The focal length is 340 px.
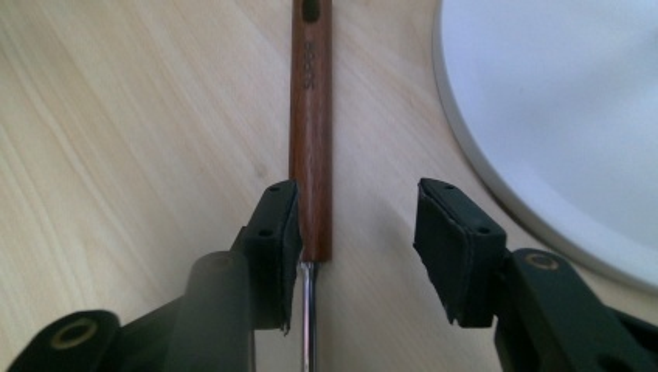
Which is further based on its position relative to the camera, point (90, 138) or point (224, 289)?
point (90, 138)

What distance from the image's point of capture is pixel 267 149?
0.485ft

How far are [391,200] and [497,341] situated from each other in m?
0.073

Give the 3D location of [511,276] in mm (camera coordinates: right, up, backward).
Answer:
(36, -18, -67)

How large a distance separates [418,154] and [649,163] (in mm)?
81

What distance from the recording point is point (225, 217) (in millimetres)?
143

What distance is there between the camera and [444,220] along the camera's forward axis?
80 mm

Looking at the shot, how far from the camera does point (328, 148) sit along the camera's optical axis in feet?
0.451

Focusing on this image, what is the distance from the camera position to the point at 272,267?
2.80 inches

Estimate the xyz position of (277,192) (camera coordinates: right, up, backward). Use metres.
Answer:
(-0.014, -0.002, -0.089)

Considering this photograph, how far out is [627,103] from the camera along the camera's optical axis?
0.126 m

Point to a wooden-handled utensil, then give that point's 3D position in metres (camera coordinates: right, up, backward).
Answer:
(311, 117), at (-0.007, 0.028, -0.137)

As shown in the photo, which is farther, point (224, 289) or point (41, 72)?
point (41, 72)

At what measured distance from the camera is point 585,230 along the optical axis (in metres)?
0.118

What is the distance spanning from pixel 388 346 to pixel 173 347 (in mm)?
97

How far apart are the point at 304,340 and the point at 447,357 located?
54mm

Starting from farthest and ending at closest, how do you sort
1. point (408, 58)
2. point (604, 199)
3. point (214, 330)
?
1. point (408, 58)
2. point (604, 199)
3. point (214, 330)

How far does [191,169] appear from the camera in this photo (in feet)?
0.489
